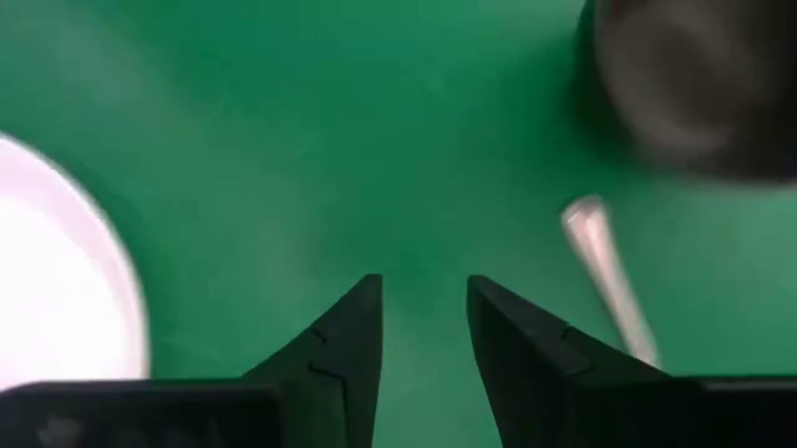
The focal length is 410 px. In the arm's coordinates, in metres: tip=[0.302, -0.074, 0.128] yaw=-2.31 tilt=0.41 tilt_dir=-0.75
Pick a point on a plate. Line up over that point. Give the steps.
Plate: pixel (72, 316)
Going straight down, the gripper lands at: (412, 265)
Error right in the picture ≈ -0.190 m
Error up in the picture ≈ -0.028 m
Picture right, in the arm's axes = (cos(yaw), sin(yaw)) = (cos(-2.31), sin(-2.31)) = (-0.674, -0.739)
Picture up, in the arm's axes = (-sin(yaw), cos(yaw)) = (0.739, -0.674)
Move = error right × picture right + error up × picture up = -0.190 × (-0.674, -0.739) + (-0.028) × (0.739, -0.674) = (0.107, 0.159) m
Target = tip + move = (0.302, -0.074) + (0.107, 0.159) = (0.409, 0.085) m
Length of the move = √(0.107² + 0.159²) = 0.192 m
Lined up already (within 0.02 m)? 0.192 ≥ 0.02, so no
